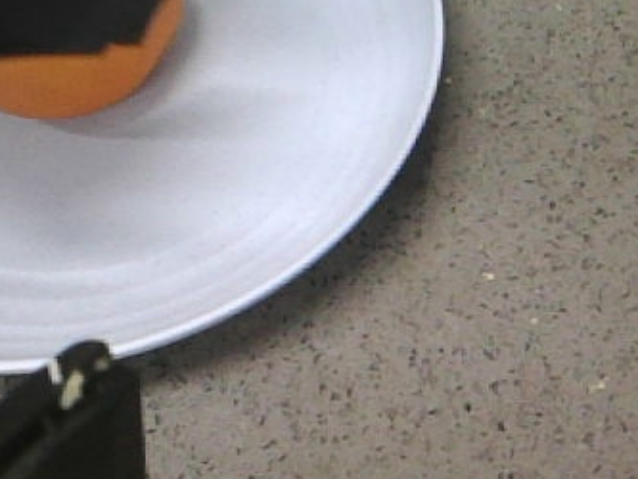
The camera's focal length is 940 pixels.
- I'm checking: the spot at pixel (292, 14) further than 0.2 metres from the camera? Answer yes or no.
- yes
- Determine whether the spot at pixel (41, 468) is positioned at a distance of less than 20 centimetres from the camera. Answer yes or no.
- yes
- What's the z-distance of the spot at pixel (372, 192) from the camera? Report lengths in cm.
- 25.7 centimetres
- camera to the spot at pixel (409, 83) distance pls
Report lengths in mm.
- 287 millimetres
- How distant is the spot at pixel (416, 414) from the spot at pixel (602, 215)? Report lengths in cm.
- 8.5 centimetres
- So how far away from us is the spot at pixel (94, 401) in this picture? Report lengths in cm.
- 10.8 centimetres
